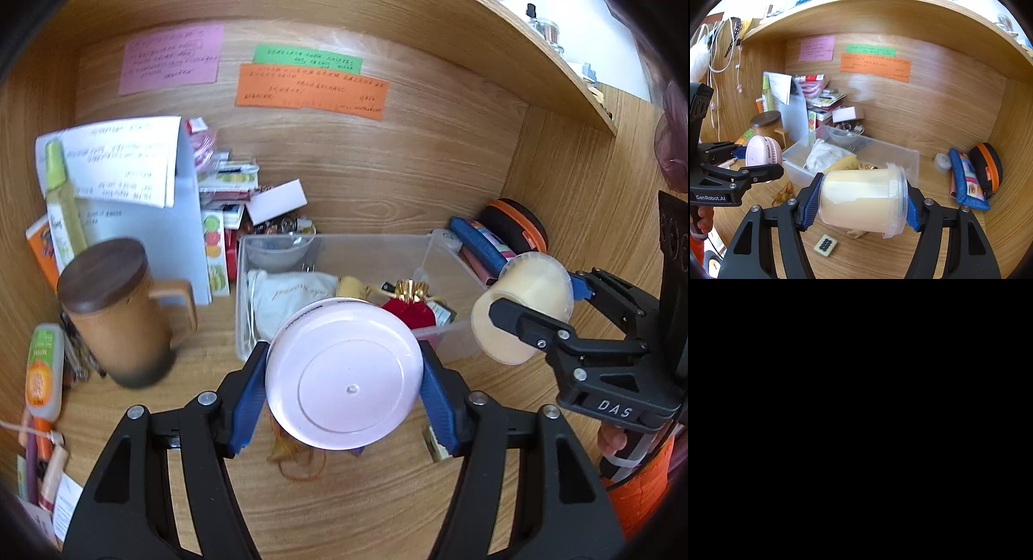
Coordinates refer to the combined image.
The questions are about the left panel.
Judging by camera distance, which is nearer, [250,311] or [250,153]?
[250,311]

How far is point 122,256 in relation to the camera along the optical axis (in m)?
0.150

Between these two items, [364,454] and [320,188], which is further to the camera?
[320,188]

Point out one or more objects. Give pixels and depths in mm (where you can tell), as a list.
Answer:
- clear plastic bin (370, 246)
- small bowl (280, 253): 304 mm
- round pink case (342, 373): 88 mm
- brown lidded mug (117, 310)
- jar (546, 287): 135 mm
- white pouch (293, 293): 256 mm

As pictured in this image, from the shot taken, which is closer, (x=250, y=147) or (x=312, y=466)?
(x=312, y=466)

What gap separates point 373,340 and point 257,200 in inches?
10.22

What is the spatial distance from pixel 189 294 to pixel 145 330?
4.9cm

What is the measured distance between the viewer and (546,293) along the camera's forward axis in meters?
0.132

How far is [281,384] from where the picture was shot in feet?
0.273

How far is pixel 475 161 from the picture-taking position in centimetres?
42.4

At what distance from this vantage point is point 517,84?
0.285 meters

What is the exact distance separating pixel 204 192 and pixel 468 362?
13.52 inches

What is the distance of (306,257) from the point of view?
0.322 m

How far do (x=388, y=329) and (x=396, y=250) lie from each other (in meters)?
0.266

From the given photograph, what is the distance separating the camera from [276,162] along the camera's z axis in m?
0.336

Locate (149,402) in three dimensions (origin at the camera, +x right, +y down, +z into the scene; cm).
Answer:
(-17.6, 11.2, 17.2)

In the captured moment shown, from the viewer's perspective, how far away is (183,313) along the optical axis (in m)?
0.265

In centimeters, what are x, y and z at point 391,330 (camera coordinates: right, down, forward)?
(1.7, 1.8, 9.2)
